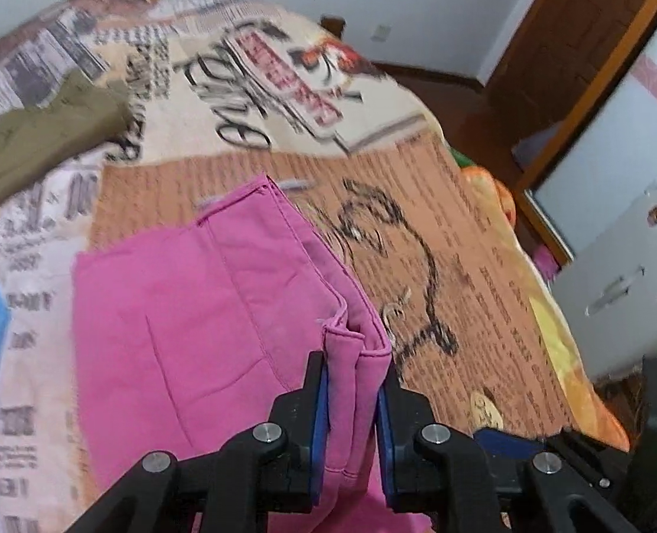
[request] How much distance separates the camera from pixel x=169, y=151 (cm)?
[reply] 34 cm
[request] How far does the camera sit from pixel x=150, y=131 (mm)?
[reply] 345 mm
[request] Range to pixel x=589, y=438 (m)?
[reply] 0.18 m
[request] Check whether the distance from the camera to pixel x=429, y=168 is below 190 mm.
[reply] No
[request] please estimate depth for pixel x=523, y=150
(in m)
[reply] 1.55 m
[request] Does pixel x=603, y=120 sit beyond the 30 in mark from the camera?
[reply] Yes
